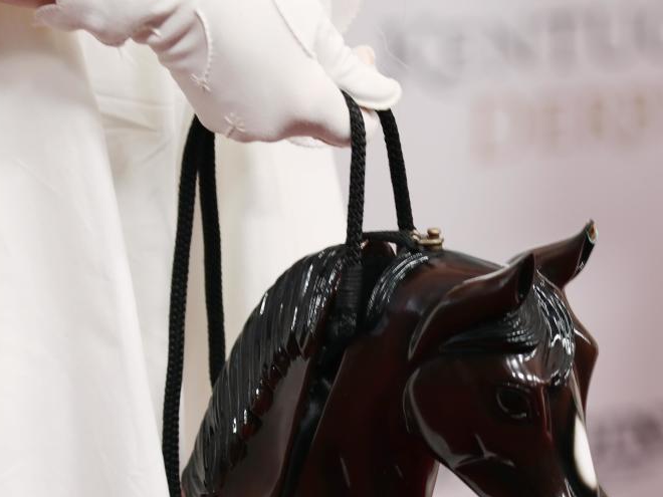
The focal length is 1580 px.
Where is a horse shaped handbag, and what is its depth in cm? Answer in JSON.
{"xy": [384, 408], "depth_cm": 76.2}
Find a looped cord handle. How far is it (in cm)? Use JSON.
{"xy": [213, 296], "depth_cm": 86.3}
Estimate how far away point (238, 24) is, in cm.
76.6
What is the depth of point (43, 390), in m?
0.785
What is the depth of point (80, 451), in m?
0.787
